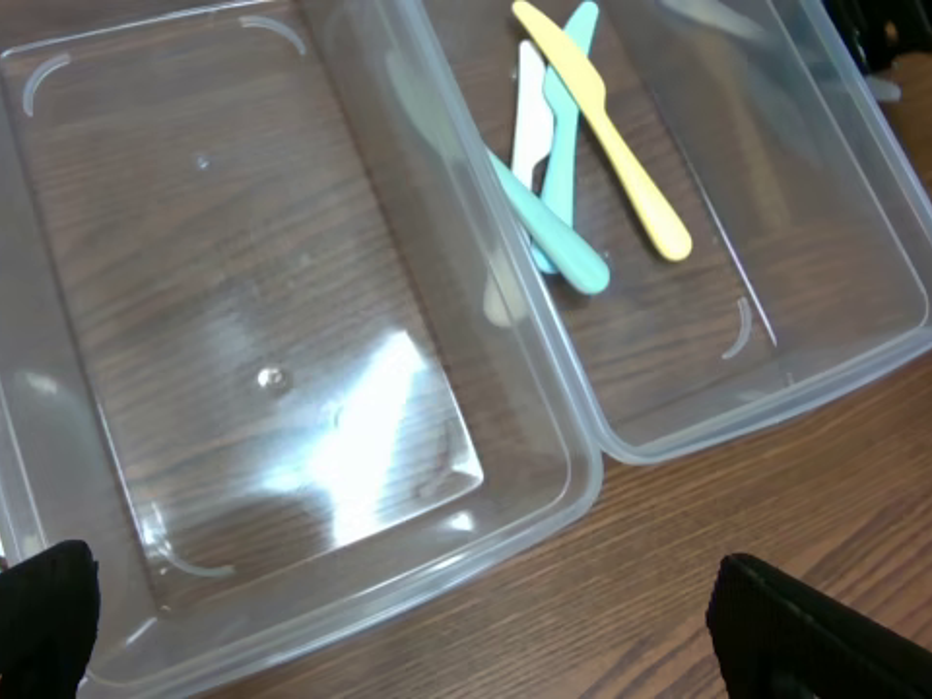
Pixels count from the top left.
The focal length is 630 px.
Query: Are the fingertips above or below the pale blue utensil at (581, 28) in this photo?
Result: below
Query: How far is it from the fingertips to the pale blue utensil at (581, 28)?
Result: 0.368 metres
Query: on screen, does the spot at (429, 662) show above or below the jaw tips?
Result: below
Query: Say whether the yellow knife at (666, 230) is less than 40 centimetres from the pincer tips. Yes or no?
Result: yes
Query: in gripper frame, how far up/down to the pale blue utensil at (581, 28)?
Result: up 0.081 metres
